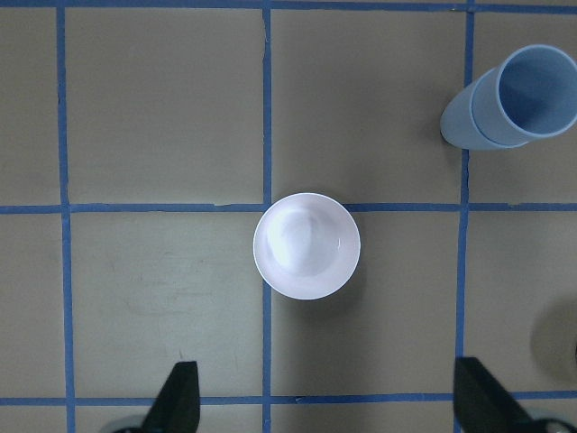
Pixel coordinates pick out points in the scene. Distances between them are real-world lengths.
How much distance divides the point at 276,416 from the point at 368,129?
1.212 feet

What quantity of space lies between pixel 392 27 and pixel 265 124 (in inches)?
7.43

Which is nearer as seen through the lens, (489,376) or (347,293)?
(489,376)

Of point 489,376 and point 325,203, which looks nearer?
point 489,376

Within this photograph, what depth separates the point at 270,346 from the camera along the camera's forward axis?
1.678ft

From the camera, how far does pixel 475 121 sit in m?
0.400

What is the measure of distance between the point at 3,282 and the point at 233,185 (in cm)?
30.0

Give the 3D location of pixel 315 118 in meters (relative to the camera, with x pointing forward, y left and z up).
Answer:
(0.497, -0.027, 0.116)

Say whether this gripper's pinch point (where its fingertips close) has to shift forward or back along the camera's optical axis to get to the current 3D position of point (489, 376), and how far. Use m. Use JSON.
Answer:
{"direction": "back", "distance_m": 0.031}

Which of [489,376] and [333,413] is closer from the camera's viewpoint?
[489,376]

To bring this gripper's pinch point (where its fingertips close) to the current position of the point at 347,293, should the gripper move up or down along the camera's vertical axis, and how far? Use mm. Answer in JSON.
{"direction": "down", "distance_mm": 37}

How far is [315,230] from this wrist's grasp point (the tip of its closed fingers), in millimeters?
344

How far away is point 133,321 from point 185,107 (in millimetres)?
264

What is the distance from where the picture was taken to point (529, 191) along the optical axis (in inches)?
20.08

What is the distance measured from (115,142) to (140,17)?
0.147 metres

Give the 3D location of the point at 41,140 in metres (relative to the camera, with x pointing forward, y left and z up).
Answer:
(0.488, 0.294, 0.089)

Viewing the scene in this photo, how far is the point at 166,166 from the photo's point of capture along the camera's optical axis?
49.5 cm

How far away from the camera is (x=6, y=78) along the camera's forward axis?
48.3cm

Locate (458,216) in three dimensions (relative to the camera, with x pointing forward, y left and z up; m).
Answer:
(0.509, -0.203, 0.000)

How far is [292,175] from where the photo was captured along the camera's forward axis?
50.0cm

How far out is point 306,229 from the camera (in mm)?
501

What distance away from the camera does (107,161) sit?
1.615 ft

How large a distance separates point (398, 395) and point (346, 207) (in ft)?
0.800

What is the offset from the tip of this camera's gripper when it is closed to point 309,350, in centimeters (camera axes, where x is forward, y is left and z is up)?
(35.3, -0.9, -10.7)

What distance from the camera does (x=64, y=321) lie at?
50.2 centimetres
